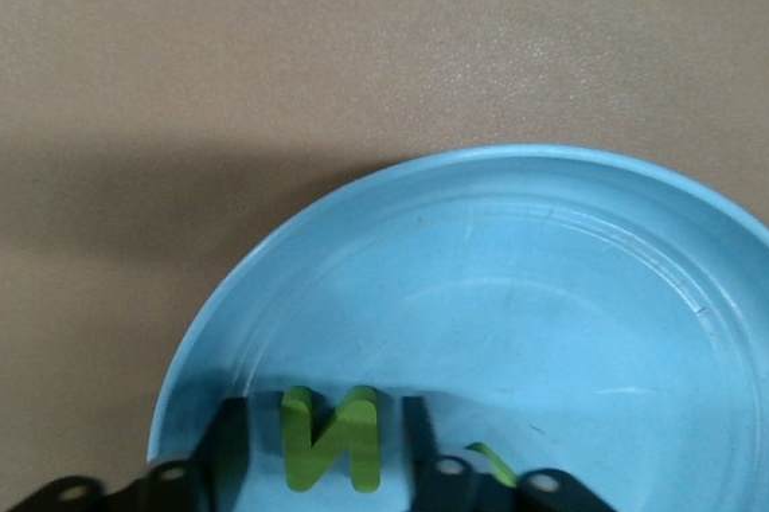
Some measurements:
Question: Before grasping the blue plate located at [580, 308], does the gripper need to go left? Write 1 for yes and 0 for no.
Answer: 0

